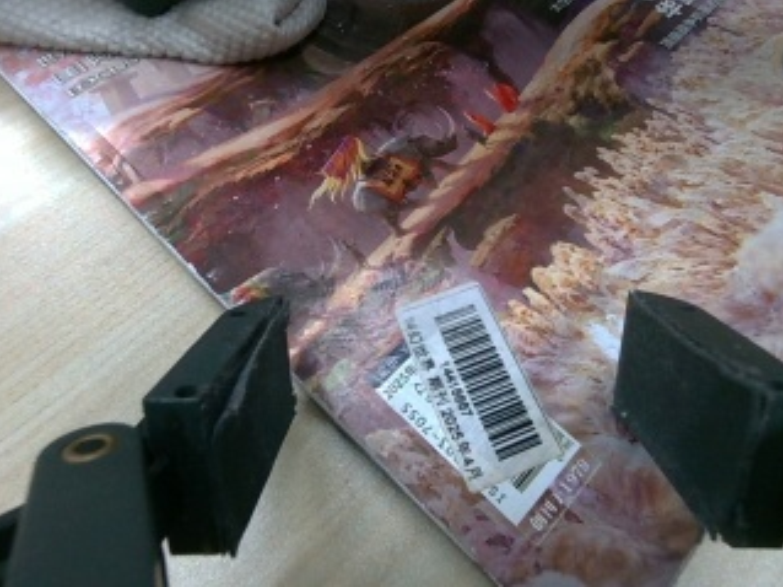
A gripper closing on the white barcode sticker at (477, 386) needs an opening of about 1.9 cm.
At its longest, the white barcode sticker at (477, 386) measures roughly 3.9 cm.
